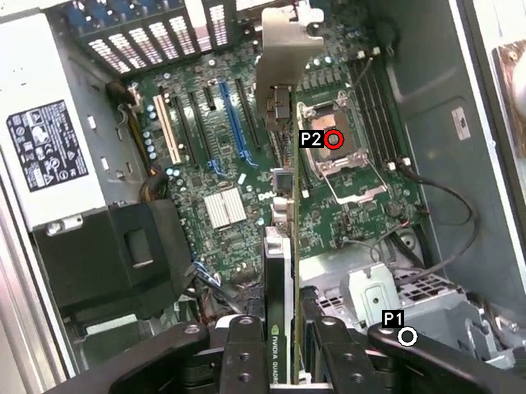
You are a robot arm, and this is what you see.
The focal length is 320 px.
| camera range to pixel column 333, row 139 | 0.41m. |
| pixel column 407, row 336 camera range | 0.10m. |
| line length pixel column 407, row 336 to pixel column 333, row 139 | 0.34m. |
